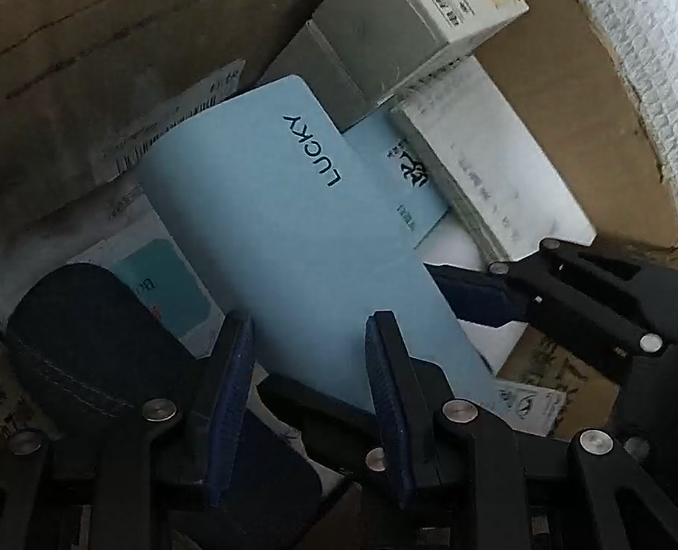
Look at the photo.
Is there a dark denim pouch in view? True or false?
Answer:
true
